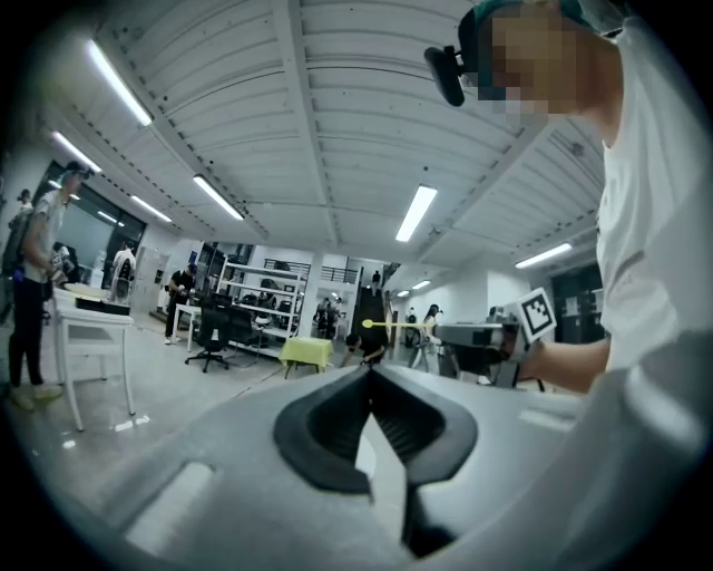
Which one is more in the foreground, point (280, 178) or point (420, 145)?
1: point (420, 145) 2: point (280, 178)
1

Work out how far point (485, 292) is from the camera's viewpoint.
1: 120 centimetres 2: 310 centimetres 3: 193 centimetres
2

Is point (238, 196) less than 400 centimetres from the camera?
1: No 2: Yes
2

